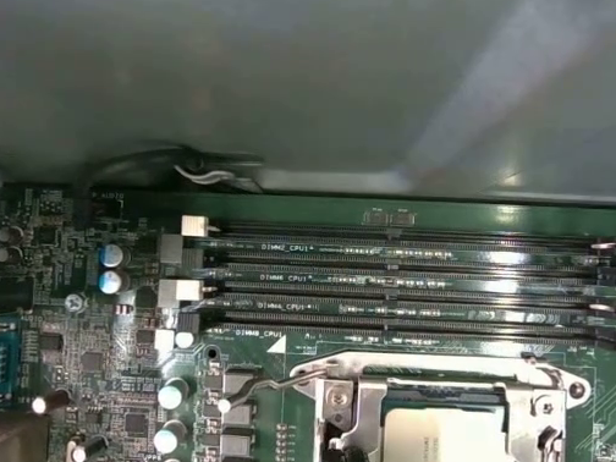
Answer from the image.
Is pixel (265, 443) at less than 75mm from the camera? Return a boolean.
false
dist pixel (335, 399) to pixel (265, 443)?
30mm
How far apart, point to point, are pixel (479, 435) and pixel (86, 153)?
150mm
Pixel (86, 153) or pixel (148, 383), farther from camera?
pixel (148, 383)
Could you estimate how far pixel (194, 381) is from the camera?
167mm
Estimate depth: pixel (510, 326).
164mm
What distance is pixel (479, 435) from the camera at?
155mm
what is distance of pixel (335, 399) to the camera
161mm
